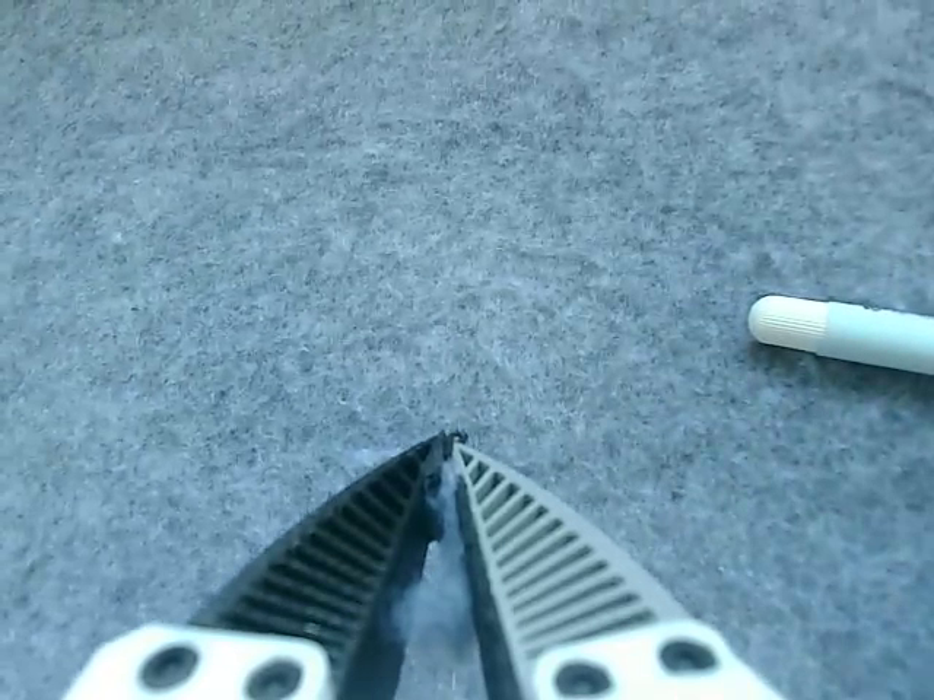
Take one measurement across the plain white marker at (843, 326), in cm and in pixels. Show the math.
True span ≈ 1.3 cm
Endpoints: (838, 360), (847, 304)
Span in pixels = √((847 - 838)² + (360 - 304)²) = 57 px
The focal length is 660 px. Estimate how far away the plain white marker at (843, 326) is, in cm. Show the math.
Distance = focal length × true span / span in pixels = 660 × 1.3 / 57 = 15.1 cm
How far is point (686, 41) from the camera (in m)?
0.191
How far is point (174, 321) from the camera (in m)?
0.195
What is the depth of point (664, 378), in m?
0.159
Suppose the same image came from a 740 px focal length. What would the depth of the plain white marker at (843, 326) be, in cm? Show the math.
Distance = focal length × true span / span in pixels = 740 × 1.3 / 57 = 16.9 cm
